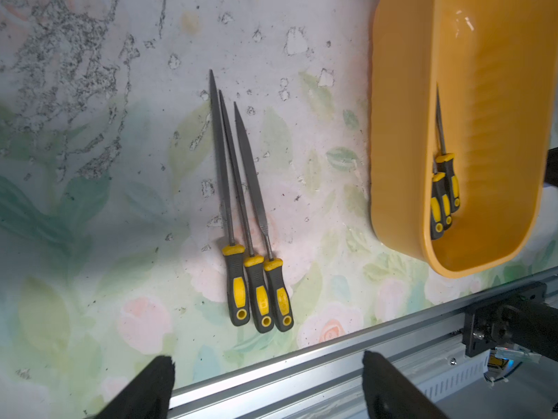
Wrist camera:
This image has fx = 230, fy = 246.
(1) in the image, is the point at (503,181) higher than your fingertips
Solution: Yes.
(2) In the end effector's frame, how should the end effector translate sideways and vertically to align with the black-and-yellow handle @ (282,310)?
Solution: To line the gripper up with the black-and-yellow handle @ (282,310) in its own frame, it should move 1.2 cm right and 6.2 cm down.
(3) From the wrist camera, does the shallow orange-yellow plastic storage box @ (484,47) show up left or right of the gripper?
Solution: It's right for the shallow orange-yellow plastic storage box @ (484,47).
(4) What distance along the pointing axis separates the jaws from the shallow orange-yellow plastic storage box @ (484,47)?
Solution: 21.9 cm forward.
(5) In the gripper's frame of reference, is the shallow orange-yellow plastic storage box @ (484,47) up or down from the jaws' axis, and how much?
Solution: The up/down move of the end effector in its own frame that lines it up with the shallow orange-yellow plastic storage box @ (484,47) is 12.7 cm up.
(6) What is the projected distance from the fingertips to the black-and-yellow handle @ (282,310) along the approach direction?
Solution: 7.9 cm ahead.
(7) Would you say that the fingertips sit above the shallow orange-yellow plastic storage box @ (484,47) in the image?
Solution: No.
